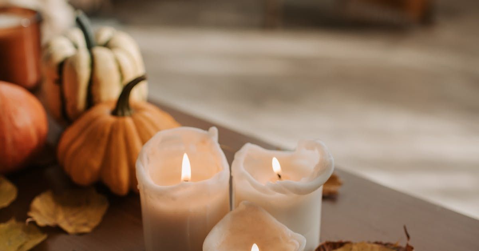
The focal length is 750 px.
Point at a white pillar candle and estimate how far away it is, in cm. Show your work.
Pixel: (285, 184)
Edges: (236, 153), (320, 207)
Size in the image = sqrt((320 - 236)**2 + (207 - 153)**2) = 100 px
True size ~ 7.7 cm
Depth = focal length * true size / size in the image = 750 * 7.7 / 100 = 57.8 cm
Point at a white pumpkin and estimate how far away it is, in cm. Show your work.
Pixel: (89, 69)
Edges: (43, 90), (138, 47)
Size in the image = sqrt((138 - 43)**2 + (90 - 47)**2) = 104 px
True size ~ 10.7 cm
Depth = focal length * true size / size in the image = 750 * 10.7 / 104 = 77.2 cm
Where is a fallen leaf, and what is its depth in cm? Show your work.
Pixel: (364, 245)
Edges: (317, 247), (413, 247)
Size in the image = 413 - 317 = 96 px
True size ~ 7.7 cm
Depth = focal length * true size / size in the image = 750 * 7.7 / 96 = 60.2 cm
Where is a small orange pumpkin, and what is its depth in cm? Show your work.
Pixel: (110, 141)
Edges: (70, 177), (153, 105)
Size in the image = sqrt((153 - 70)**2 + (177 - 105)**2) = 110 px
True size ~ 10.0 cm
Depth = focal length * true size / size in the image = 750 * 10.0 / 110 = 68.2 cm
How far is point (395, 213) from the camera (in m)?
0.664
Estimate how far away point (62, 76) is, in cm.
76.6
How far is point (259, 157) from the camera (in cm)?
59.9
